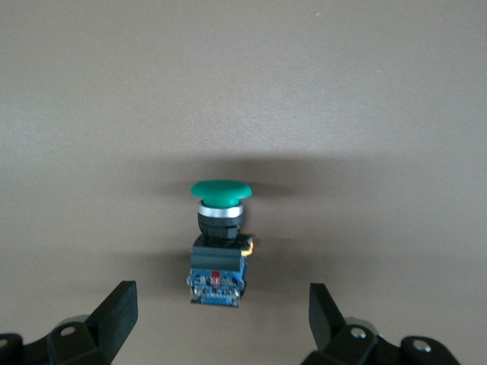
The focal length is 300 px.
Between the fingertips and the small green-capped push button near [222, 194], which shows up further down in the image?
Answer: the fingertips
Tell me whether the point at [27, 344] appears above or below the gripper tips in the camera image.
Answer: below
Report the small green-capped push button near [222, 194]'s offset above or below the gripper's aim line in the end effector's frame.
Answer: up by 2.0 inches
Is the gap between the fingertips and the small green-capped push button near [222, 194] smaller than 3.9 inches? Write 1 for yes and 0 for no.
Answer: 1
